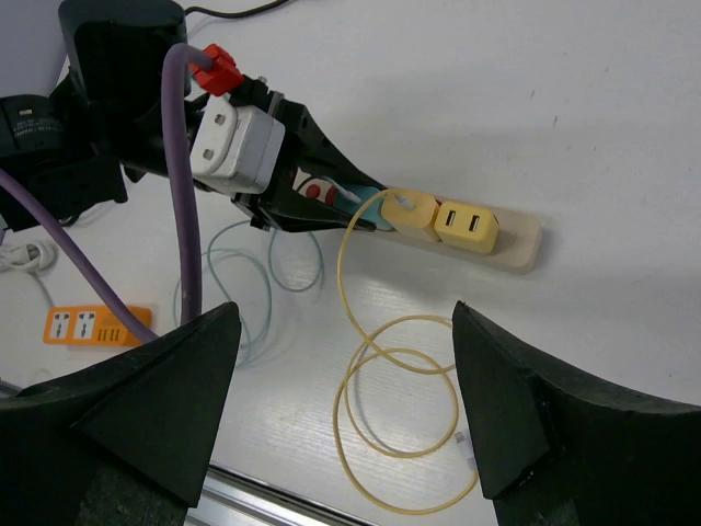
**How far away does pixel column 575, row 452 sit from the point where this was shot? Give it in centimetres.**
Pixel column 575, row 452 appears at a camera distance of 6.2 centimetres.

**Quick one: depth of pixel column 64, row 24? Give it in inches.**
Pixel column 64, row 24 sits 9.4 inches from the camera.

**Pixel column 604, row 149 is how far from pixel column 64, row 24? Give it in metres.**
The direct distance between pixel column 64, row 24 and pixel column 604, row 149 works out to 0.396 metres.

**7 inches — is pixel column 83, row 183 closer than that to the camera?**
no

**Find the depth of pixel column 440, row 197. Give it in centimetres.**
Seen from the camera, pixel column 440, row 197 lies at a depth of 40.7 centimetres.

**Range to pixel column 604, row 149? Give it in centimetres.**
Pixel column 604, row 149 lies at roughly 36.2 centimetres from the camera.

